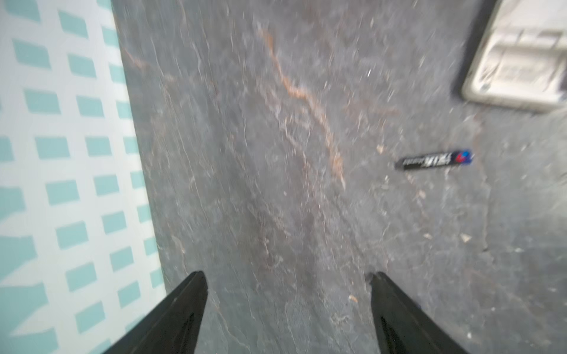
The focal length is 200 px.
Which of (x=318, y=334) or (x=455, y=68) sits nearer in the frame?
(x=455, y=68)

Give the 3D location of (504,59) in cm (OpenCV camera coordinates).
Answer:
(14.1, -6.8, 12.8)

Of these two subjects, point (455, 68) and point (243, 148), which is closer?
point (455, 68)

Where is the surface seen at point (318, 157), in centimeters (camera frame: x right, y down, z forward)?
(3.1, -1.3, 19.9)

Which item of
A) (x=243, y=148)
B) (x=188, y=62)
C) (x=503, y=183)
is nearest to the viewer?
(x=503, y=183)

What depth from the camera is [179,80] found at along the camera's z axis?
27.4cm

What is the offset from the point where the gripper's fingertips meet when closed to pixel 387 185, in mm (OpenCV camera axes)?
(88, -40, 80)

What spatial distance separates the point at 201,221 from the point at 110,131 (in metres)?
0.231

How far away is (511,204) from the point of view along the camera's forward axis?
140mm

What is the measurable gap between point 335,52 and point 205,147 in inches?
7.56

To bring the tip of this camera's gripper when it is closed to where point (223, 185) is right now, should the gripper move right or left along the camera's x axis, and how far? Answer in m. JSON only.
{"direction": "left", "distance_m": 0.082}

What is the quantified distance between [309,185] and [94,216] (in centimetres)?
35.3

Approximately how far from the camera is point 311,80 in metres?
0.192

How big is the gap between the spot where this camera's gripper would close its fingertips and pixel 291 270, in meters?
0.147

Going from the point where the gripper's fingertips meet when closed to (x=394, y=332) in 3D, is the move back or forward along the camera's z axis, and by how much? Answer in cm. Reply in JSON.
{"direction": "back", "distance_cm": 1.8}

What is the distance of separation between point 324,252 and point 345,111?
5.30 inches

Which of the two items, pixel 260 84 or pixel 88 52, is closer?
pixel 260 84

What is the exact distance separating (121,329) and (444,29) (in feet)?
1.821

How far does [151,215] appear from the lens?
0.347 meters

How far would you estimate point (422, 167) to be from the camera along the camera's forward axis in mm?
160

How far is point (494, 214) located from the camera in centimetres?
14.4

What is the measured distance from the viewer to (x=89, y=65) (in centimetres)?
32.5

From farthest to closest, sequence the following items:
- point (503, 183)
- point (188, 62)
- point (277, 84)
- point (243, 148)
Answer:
point (188, 62)
point (243, 148)
point (277, 84)
point (503, 183)

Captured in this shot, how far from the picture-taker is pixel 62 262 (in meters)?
0.282

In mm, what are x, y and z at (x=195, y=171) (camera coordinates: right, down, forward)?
(-131, 1, 283)

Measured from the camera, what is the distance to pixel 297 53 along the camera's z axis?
0.195 metres

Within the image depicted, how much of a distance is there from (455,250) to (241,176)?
0.216 metres
